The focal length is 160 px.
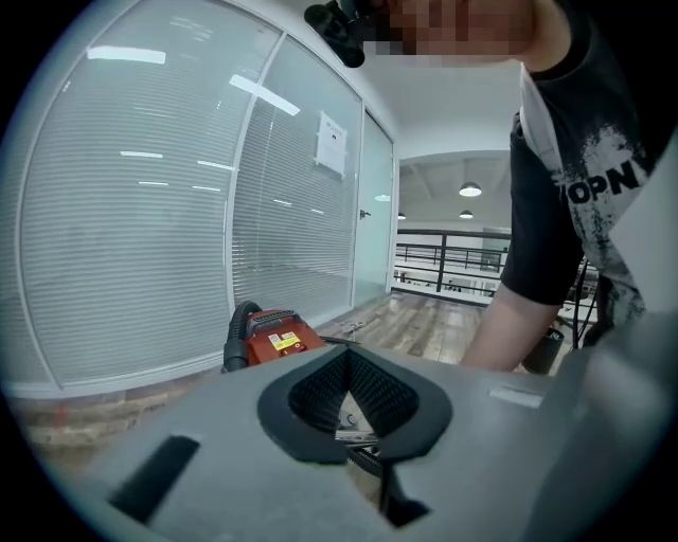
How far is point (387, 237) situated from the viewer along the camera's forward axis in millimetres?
2173

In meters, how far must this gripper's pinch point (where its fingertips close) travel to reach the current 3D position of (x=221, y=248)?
0.806

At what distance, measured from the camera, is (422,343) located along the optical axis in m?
1.042

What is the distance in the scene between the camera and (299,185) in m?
0.935

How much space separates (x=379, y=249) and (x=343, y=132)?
4.456 feet

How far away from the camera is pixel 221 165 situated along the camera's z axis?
1.849ft

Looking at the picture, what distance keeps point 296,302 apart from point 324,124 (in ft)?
4.445

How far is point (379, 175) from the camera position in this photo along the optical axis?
1795mm

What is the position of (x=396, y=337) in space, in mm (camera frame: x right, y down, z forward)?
(411, 514, 1134)

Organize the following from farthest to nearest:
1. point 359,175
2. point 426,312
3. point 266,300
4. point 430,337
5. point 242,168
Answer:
point 426,312, point 359,175, point 430,337, point 266,300, point 242,168

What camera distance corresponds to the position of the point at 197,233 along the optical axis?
54.9 cm

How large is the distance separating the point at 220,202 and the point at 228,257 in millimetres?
263

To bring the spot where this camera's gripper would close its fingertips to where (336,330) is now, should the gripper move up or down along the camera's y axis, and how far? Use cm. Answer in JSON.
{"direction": "down", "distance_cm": 42.0}

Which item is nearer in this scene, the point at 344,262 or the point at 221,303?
the point at 221,303

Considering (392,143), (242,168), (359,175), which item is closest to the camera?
(242,168)

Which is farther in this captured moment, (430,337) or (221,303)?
(430,337)

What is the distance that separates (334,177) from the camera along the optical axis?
115.8 cm

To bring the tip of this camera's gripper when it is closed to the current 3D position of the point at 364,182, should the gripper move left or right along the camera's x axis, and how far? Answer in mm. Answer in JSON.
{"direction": "right", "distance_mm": 223}

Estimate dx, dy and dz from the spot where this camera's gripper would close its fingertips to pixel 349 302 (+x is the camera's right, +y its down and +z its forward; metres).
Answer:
(0.055, 0.269, 1.463)

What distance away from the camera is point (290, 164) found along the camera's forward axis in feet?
2.807

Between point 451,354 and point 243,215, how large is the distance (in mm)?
1514

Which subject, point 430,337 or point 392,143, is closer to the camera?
point 430,337

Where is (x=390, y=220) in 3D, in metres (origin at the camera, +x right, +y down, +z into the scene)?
(0.686, -0.713, 2.203)

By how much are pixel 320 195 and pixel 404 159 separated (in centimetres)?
196.1

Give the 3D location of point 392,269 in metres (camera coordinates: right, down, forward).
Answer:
(0.745, -0.009, 2.336)

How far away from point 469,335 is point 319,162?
1.825 m

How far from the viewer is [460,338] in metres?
1.073
